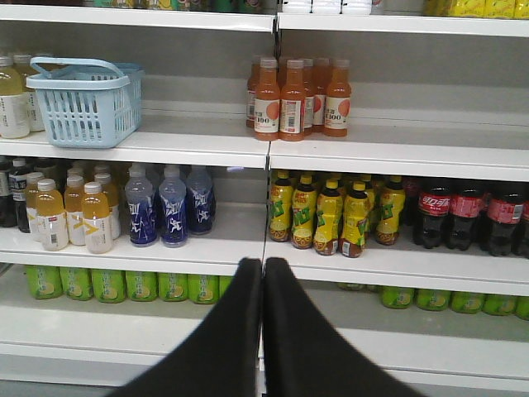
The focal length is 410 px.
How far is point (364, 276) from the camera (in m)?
1.009
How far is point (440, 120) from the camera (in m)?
1.196
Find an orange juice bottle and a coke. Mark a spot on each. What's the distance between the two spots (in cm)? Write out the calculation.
Orange juice bottle: pixel (339, 90), depth ≈ 98.1 cm
Coke: pixel (434, 198), depth ≈ 105.7 cm
Offset in the image plane ≈ 36.6 cm
Depth offset = 105.7 − 98.1 = 7.6 cm
Total distance = √(offset in the image plane² + depth offset²) = √(36.6² + 7.6²) = 37.4 cm
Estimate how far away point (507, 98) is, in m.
1.160
